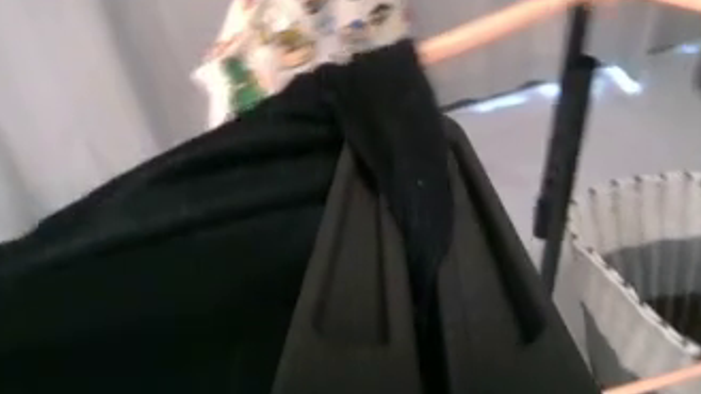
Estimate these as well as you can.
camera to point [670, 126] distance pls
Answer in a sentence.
The depth is 168.3 cm.
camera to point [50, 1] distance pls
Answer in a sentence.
The depth is 122.7 cm.
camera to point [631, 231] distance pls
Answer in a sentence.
The depth is 106.5 cm.
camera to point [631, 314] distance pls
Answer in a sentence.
The depth is 86.7 cm.
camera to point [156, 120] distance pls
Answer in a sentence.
The depth is 149.9 cm.
